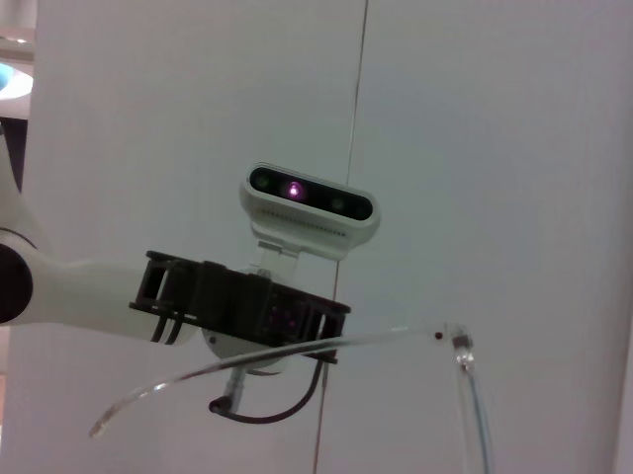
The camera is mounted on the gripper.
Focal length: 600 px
**the depth at pixel (58, 167)?**
Maybe 747 millimetres.

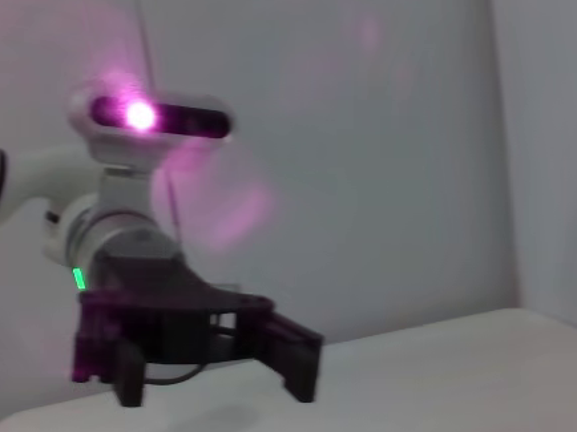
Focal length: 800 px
**the depth at pixel (500, 221)?**
Maybe 966 millimetres.

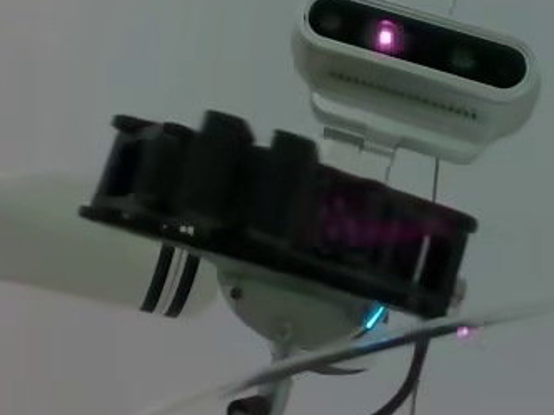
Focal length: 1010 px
**the depth at pixel (387, 375)?**
Maybe 782 millimetres.

